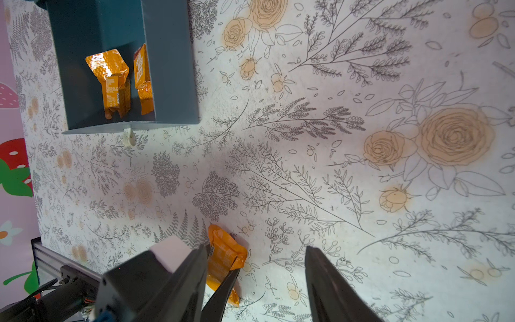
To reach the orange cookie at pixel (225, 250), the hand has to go left.
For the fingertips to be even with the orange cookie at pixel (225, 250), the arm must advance 2.9 inches.
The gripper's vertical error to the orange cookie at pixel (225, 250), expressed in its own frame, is 3.5 inches down.
